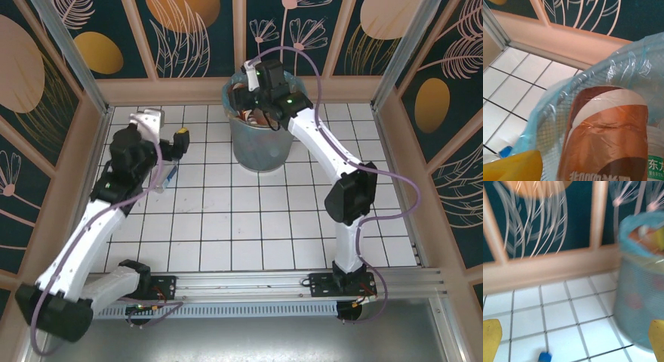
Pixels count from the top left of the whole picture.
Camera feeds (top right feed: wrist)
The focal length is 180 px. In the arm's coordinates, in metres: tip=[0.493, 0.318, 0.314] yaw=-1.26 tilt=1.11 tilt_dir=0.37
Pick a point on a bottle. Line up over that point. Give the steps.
Bottle: at (657, 164)
Where the gripper would land: (602, 158)
Gap right in the picture ≈ 0.039 m
Gap up in the picture ≈ 0.013 m, after correcting for the viewing angle (in raw pixels, the point is below the landing spot)
Picture right, in the arm's axes = (cos(yaw), sin(yaw)) = (cos(-1.26), sin(-1.26)) = (0.306, -0.952)
Picture up, in the arm's axes = (-sin(yaw), cos(yaw)) = (0.952, 0.306)
Move = gap right × picture right + gap up × picture up = 0.039 × (0.306, -0.952) + 0.013 × (0.952, 0.306) = (0.024, -0.033) m
Target = tip + move = (0.493, 0.318) + (0.024, -0.033) = (0.517, 0.285) m
Length of the move = √(0.024² + (-0.033)²) = 0.041 m
Lined up before the move (within 0.02 m)? 0.041 ≥ 0.02, so no
